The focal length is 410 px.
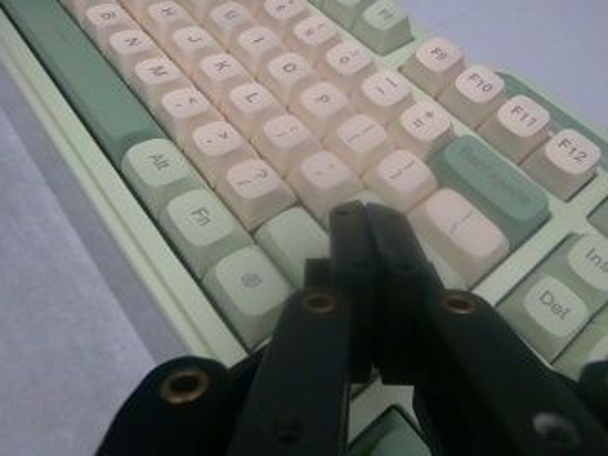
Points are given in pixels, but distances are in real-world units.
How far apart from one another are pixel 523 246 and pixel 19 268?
0.497ft

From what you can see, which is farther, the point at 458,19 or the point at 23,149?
the point at 458,19

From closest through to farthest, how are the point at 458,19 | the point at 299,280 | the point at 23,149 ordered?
the point at 299,280 < the point at 23,149 < the point at 458,19

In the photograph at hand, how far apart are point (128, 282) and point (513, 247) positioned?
116 millimetres

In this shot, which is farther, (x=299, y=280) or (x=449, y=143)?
(x=449, y=143)

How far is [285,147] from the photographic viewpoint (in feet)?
0.409

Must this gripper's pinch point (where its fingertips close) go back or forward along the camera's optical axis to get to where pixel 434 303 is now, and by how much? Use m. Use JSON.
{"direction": "back", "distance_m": 0.041}

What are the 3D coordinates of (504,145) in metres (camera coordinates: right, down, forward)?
(0.066, -0.027, 0.130)

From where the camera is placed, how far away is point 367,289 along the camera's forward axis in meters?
0.075

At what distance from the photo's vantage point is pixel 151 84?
0.136 meters

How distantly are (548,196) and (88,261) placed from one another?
0.141 metres

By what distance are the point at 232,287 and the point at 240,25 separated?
0.106 m

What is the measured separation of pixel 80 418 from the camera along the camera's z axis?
0.356 ft

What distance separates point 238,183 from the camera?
0.381 feet

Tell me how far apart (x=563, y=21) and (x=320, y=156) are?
22.0 centimetres

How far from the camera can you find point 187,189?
0.386ft

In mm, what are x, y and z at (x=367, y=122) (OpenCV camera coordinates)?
(21, -34, 131)

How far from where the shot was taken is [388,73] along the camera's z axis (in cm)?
14.0

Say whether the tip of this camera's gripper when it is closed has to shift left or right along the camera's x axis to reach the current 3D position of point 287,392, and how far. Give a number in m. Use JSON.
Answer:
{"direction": "left", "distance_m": 0.017}

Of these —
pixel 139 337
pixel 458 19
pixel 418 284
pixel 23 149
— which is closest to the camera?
pixel 418 284

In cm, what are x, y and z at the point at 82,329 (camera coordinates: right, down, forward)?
(-6.4, 2.9, 12.1)

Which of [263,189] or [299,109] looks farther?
[299,109]

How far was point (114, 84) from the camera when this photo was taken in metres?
0.137

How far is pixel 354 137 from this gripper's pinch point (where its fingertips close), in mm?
37

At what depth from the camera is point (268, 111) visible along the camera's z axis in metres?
0.133

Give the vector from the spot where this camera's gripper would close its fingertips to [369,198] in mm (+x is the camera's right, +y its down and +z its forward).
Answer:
(4, -12, 10)

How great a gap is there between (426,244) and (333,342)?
6.2 cm
